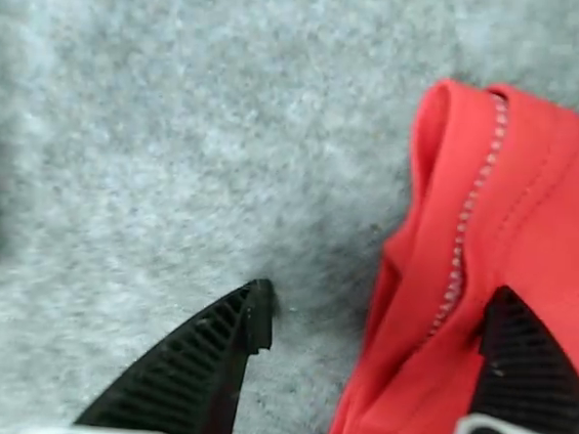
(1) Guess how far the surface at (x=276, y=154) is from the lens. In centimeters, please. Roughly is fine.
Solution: 10 cm
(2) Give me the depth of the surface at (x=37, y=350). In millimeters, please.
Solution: 119 mm
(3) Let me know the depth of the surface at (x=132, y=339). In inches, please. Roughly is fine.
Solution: 5 in
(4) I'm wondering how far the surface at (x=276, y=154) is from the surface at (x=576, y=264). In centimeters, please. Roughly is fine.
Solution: 8 cm
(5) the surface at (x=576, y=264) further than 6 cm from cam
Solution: yes
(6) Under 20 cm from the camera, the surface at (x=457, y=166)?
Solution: yes
